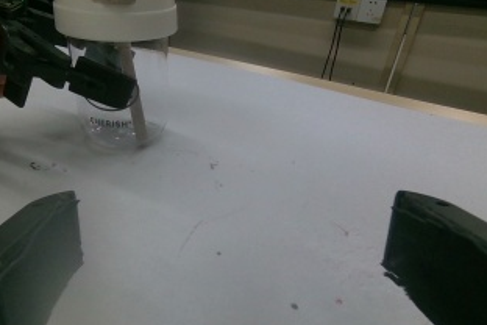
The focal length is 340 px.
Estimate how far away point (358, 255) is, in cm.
18.5
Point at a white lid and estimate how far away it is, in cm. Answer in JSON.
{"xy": [94, 21], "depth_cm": 20.2}
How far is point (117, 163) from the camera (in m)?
0.255
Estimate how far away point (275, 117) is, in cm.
32.9
